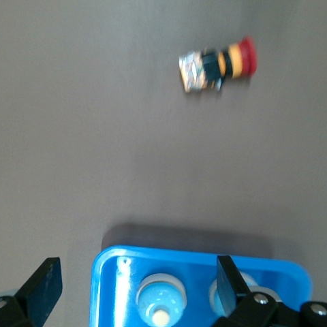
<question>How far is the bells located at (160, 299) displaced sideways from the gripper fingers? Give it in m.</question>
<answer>About 0.017 metres to the right.</answer>
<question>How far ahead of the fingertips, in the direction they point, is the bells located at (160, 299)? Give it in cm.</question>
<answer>Around 13.2 centimetres forward.</answer>
